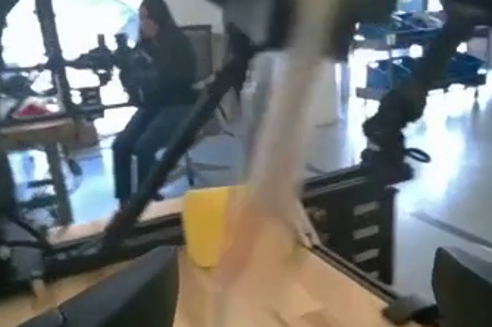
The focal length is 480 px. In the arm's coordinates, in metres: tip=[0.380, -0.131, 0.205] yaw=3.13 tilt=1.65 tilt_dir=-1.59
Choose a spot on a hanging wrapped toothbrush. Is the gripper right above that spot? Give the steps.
Hanging wrapped toothbrush: pixel (276, 166)
Spot straight below the gripper: (315, 267)
Gap right in the image ~ -0.007 m
Gap up in the image ~ 0.005 m
Image right, in the arm's axes = (cos(yaw), sin(yaw)) = (cos(3.13), sin(3.13)) = (-1.000, 0.012)
Image up, in the arm's axes = (-sin(yaw), cos(yaw)) = (-0.012, -1.000)
Move = gap right * image right + gap up * image up = -0.007 * (-1.000, 0.012) + 0.005 * (-0.012, -1.000) = (0.007, -0.005) m
Goal = tip + move = (0.380, -0.131) + (0.007, -0.005) = (0.387, -0.136) m
Length of the move = sqrt(0.007**2 + (-0.005)**2) = 0.009 m
Lined up (within 0.02 m)? 0.009 < 0.02, so yes
